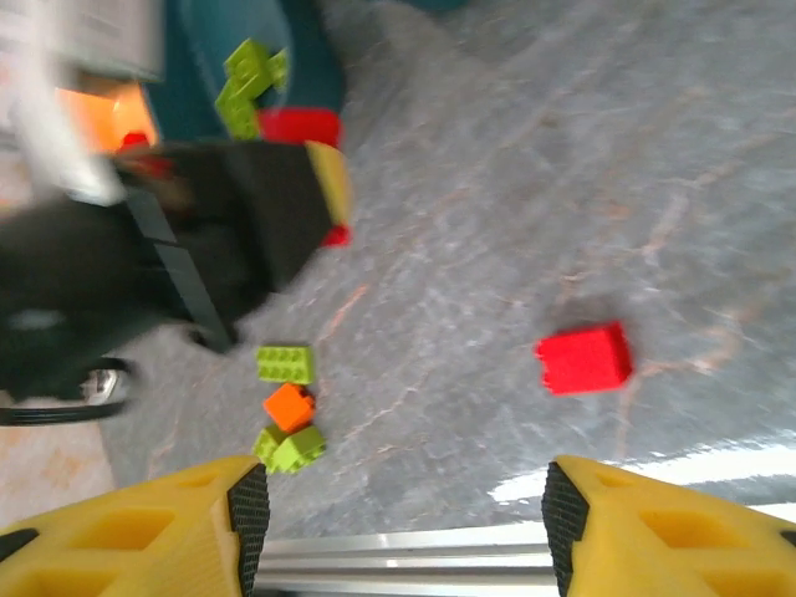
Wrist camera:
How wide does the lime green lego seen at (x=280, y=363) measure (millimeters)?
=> Maybe 32 millimeters.
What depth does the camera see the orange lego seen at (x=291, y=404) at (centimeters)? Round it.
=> Estimated at 41 centimeters.
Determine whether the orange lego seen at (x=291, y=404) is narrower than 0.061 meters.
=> yes
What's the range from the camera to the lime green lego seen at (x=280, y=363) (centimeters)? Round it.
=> Somewhere near 43 centimeters.
